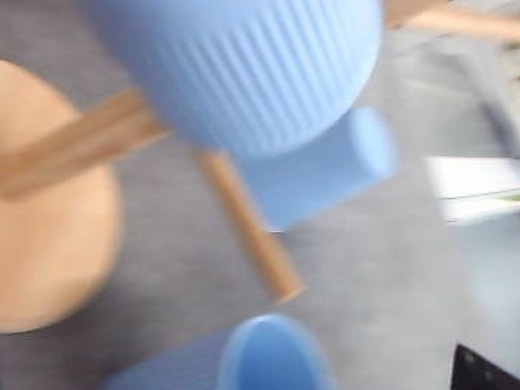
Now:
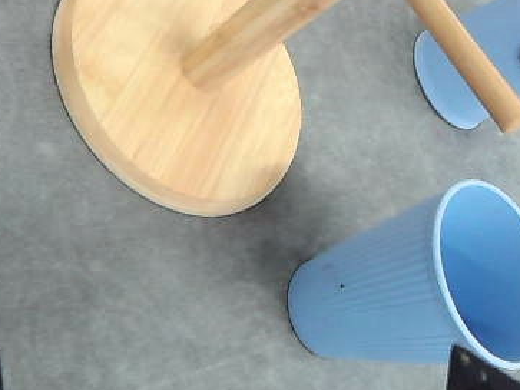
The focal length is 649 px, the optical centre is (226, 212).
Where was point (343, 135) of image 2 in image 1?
[158, 241]
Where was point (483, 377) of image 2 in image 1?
on the gripper
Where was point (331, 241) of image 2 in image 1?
[138, 354]
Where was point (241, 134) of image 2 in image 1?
[50, 246]
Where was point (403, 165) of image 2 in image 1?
[216, 269]
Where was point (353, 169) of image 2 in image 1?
[167, 275]
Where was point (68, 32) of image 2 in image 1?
out of view
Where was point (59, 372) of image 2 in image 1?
out of view
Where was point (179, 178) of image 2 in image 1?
out of view
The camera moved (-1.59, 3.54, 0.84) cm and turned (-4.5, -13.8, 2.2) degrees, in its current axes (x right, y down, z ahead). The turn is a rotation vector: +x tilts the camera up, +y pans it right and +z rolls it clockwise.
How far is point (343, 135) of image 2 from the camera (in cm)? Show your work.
Same point in image 1: (158, 241)
Lens distortion: small
With the camera's turn undone = (158, 241) rotated by (4.5, 13.8, -2.2) degrees = (315, 189)
Parallax in y = 189 - 135 = 54 px
Pixels from centre = 189 - 212 = -23 px
Depth = (focal length * move down - pixels from centre * move ahead) / parallax = (649 * 3.54 - (-23) * 0.84) / 54 = (2297.46 - (-19.32)) / 54 = 2316.78 / 54 = 42.9 cm
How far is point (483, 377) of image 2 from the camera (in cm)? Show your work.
Same point in image 1: it moves with the camera, so can't triangulate
Depth by eye ≈ 11.2 cm
